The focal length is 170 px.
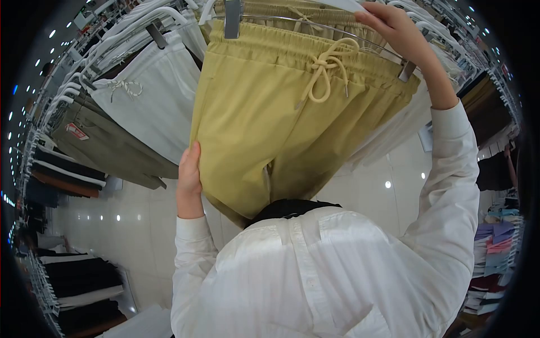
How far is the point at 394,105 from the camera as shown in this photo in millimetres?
228

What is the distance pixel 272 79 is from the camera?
20.7 cm

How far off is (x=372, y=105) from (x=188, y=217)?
40.8 centimetres

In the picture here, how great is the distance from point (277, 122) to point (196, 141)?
13.2cm

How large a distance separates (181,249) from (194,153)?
8.39 inches

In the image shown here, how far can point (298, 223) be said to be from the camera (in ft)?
0.901

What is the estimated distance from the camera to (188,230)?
1.048 feet

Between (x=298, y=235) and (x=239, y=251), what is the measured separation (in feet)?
0.294

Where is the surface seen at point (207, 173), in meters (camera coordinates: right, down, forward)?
(-0.103, -0.005, 0.283)

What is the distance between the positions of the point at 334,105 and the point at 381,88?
90mm

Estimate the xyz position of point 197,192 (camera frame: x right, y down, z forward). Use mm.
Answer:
(-140, 33, 326)

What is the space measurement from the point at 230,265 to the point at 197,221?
15.1 centimetres

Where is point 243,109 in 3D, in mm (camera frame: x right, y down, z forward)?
(-34, -92, 228)

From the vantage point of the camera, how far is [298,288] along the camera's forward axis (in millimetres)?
165

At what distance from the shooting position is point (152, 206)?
1.459 meters

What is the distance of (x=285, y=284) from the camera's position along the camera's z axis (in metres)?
0.173

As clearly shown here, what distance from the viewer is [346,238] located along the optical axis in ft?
0.648

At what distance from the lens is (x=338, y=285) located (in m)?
0.152
